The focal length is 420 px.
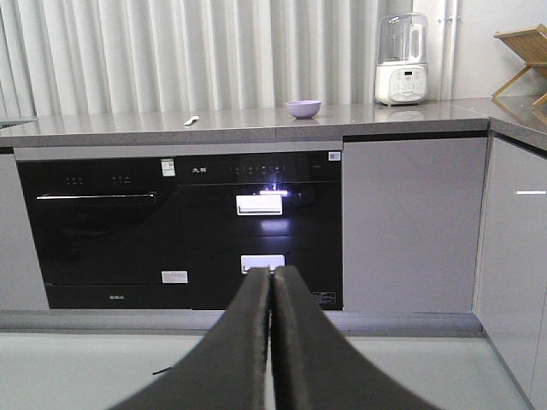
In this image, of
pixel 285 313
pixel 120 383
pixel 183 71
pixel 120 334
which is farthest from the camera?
pixel 183 71

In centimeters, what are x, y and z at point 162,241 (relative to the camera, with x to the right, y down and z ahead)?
(-41.5, 18.8, 159.2)

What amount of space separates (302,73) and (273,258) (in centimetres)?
91.2

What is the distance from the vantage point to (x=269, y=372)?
0.351 feet

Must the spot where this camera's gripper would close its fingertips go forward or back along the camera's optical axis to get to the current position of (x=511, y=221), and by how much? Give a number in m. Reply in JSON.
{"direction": "forward", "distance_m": 1.109}

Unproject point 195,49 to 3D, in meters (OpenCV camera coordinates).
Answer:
(-0.368, -0.670, 1.999)

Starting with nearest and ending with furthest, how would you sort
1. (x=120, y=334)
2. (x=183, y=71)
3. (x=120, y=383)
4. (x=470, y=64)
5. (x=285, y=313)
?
(x=285, y=313) < (x=120, y=383) < (x=120, y=334) < (x=470, y=64) < (x=183, y=71)

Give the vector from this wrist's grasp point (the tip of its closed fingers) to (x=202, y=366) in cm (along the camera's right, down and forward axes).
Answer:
(-1.2, -0.1, -5.1)

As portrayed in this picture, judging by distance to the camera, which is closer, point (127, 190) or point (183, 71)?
point (127, 190)

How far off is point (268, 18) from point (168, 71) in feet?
1.78

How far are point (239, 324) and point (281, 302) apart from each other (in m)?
0.01

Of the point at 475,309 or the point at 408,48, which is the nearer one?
the point at 475,309

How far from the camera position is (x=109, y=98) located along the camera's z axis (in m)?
2.15

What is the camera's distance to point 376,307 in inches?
63.04

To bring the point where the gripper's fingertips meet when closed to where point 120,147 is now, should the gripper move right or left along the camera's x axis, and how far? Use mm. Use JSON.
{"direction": "left", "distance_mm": 539}

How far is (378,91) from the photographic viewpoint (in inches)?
72.46

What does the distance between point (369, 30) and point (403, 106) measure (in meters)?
0.41

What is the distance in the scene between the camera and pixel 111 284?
1674 millimetres

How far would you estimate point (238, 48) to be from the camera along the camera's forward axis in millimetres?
1951

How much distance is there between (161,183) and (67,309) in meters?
0.70

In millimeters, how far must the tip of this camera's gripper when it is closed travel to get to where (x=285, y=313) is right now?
30

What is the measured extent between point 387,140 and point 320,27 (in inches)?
29.67

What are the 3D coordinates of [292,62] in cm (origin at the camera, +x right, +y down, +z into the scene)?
(8.7, -59.0, 194.5)

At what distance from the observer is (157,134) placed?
1.46 metres

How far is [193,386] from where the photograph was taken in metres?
0.06

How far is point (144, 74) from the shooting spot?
2.07m

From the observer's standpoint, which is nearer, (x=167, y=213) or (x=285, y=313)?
(x=285, y=313)
